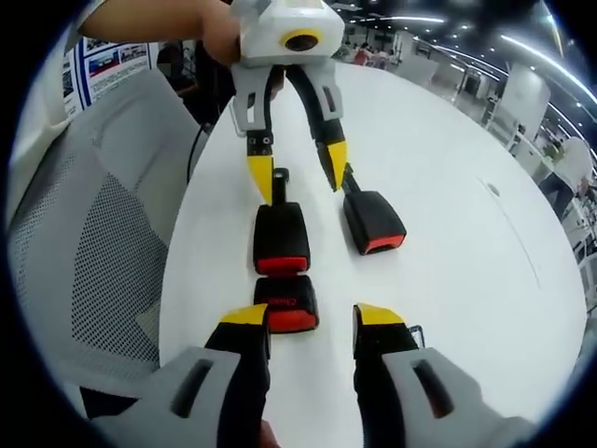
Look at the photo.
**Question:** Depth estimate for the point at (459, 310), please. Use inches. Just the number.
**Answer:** 6.5

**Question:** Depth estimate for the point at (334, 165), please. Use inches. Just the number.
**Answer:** 7.1

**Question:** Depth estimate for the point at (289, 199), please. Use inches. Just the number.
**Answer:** 10.0

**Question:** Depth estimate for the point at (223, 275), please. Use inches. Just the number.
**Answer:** 7.2

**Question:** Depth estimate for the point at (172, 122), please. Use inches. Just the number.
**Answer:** 11.0

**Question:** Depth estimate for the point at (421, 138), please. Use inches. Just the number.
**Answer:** 15.5

